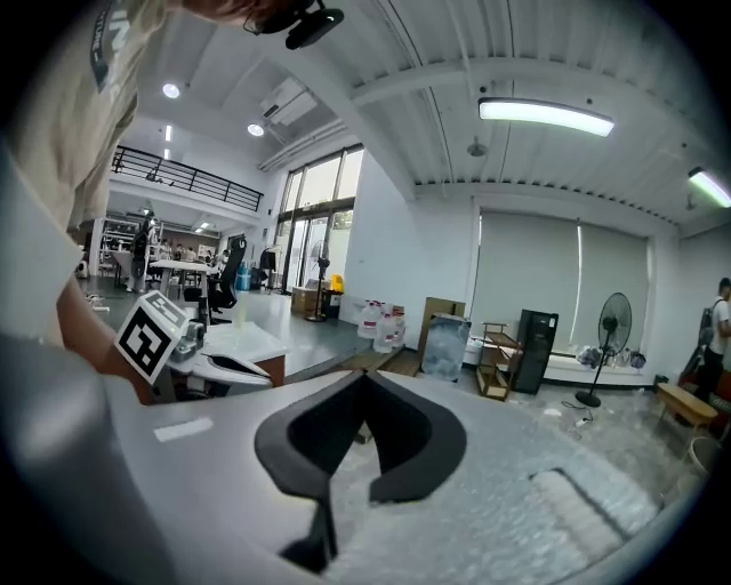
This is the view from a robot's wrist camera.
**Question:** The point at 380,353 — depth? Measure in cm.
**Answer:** 214.8cm.

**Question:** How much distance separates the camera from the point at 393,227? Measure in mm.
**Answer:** 2928mm.

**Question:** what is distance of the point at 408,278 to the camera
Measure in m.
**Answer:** 2.795m.

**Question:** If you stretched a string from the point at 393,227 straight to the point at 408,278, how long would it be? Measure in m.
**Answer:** 0.931m.

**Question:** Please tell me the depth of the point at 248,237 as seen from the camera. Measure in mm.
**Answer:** 5533mm.

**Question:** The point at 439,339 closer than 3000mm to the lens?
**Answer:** Yes.

